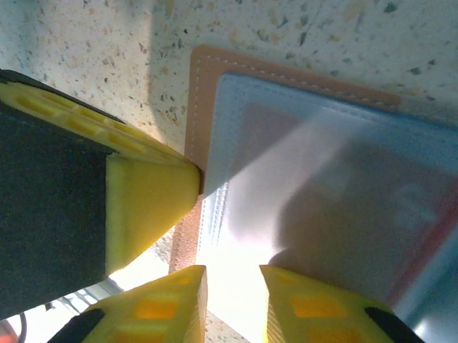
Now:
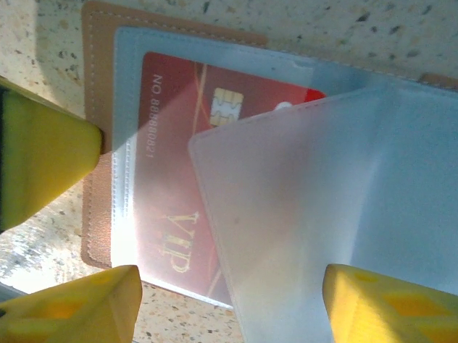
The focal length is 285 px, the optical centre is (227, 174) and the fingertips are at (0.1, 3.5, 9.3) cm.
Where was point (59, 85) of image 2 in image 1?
[160, 125]
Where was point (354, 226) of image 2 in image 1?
out of view
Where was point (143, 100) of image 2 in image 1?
[238, 149]
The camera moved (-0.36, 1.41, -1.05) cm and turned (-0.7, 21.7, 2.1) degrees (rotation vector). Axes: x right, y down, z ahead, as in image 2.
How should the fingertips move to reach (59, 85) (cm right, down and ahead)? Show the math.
Match in image 1: (160, 125)
Lens distortion: small, but there's too little parallax to triangulate reliably
Estimated depth ≈ 10.1 cm
Right of the camera ≈ -6.1 cm
Down from the camera ≈ -3.2 cm
From the fingertips = (right, down, depth) - fingertips = (-6.1, -3.2, 10.1) - (0.1, 3.5, 9.3) = (-6.2, -6.7, 0.8) cm
Between the fingers? no
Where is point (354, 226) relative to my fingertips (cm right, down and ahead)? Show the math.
Match in image 1: out of view, so can't triangulate
Estimated depth ≈ 9.2 cm
Right of the camera = (x - centre x) × depth / focal length = (354 - 227) × 9.2 / 285 = 4.1 cm
Down from the camera = (y - centre y) × depth / focal length = (226 - 174) × 9.2 / 285 = 1.7 cm
From the fingertips = (right, down, depth) - fingertips = (4.1, 1.7, 9.2) - (0.1, 3.5, 9.3) = (4.0, -1.8, -0.1) cm
Between the fingers? maybe
